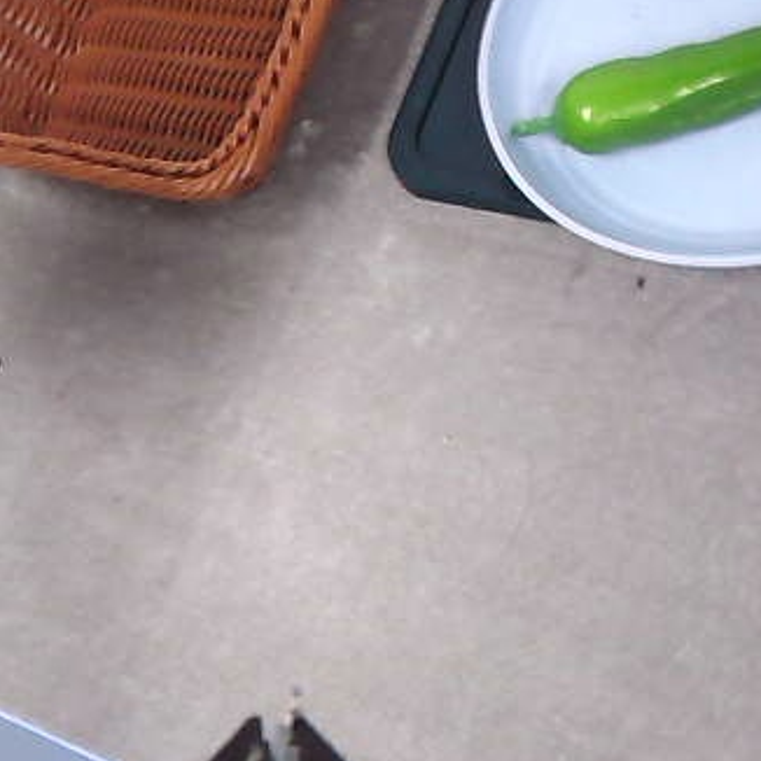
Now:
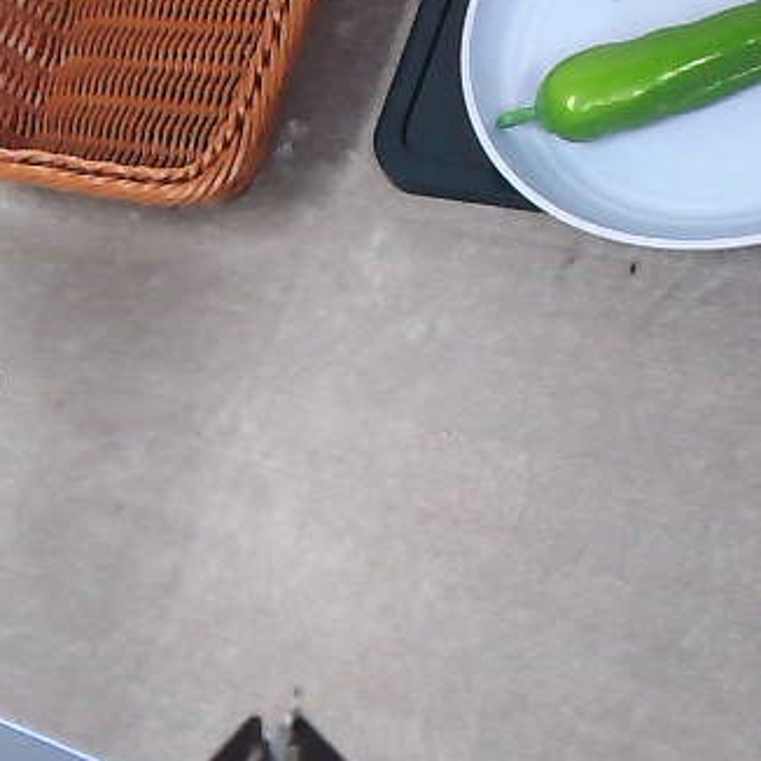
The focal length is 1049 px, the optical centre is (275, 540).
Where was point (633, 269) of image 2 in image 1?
[641, 283]
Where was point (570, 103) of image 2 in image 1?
[587, 115]
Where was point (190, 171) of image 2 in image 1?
[203, 165]
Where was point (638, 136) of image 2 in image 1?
[651, 150]
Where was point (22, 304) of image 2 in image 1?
[27, 292]
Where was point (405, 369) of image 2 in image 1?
[409, 373]
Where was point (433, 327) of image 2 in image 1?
[438, 332]
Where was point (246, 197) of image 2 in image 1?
[256, 194]
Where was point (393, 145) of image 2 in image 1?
[406, 149]
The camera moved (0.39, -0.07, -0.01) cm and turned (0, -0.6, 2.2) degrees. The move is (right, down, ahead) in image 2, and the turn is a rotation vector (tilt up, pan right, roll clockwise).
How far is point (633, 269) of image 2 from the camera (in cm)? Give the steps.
In image 1: (641, 283)
Lens distortion: small
Corrected for the turn = (641, 283) rotated by (0, 0.6, -2.2) degrees = (643, 268)
Parallax in x = 643 − 633 = 10 px
Pixels from centre = 643 − 275 = 368 px
Depth = (focal length × move right − pixels from centre × move ahead) / parallax = (1049 × 0.39 − 368 × (-0.01)) / 10 = (409.11 − (-3.68)) / 10 = 412.79 / 10 = 41.3 cm
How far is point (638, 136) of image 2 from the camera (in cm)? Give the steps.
In image 1: (651, 150)
Lens distortion: small
Corrected for the turn = (651, 150) rotated by (0, 0.6, -2.2) degrees = (648, 134)
Parallax in x = 648 − 638 = 10 px
Pixels from centre = 648 − 275 = 373 px
Depth = (focal length × move right − pixels from centre × move ahead) / parallax = (1049 × 0.39 − 373 × (-0.01)) / 10 = (409.11 − (-3.73)) / 10 = 412.84 / 10 = 41.3 cm
